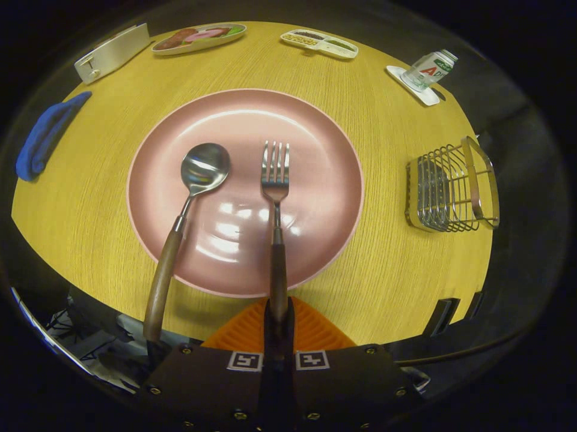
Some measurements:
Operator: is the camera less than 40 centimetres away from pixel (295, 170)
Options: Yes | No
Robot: Yes
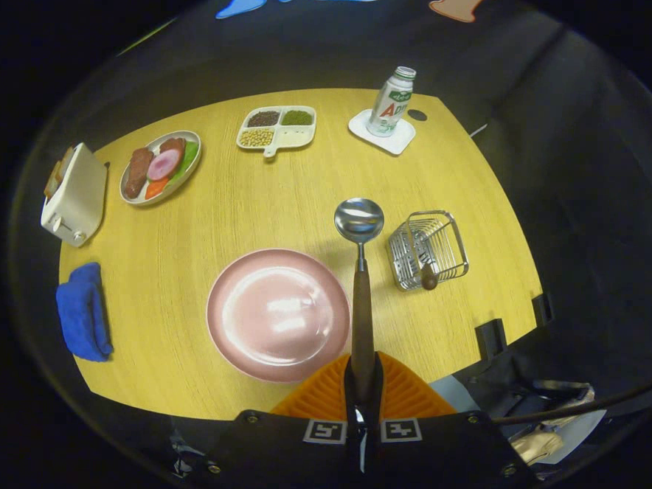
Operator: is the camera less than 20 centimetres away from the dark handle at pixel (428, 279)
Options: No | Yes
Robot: No
